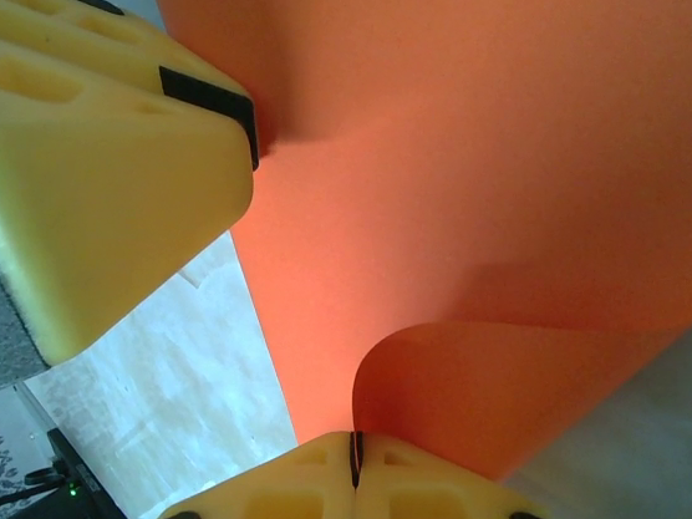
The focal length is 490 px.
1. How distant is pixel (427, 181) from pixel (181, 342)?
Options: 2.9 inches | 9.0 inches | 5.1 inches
5.1 inches
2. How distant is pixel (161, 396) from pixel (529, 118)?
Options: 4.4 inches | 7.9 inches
7.9 inches
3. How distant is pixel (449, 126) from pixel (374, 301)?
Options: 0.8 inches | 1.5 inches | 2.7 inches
1.5 inches
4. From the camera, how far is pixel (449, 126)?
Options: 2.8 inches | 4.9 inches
2.8 inches
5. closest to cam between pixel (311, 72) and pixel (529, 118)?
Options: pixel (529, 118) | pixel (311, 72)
pixel (529, 118)
